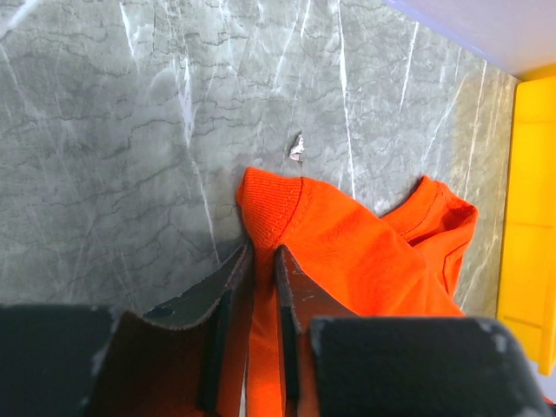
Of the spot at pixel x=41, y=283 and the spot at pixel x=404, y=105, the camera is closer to the spot at pixel x=41, y=283.
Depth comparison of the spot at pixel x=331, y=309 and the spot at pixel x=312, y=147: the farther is the spot at pixel x=312, y=147.
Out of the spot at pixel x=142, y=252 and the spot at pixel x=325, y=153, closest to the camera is the spot at pixel x=142, y=252.
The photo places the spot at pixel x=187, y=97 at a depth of 0.13 m.
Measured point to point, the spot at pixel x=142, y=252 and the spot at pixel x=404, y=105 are 0.20 m apart.
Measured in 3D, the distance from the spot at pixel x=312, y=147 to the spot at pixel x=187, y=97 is 0.07 m.
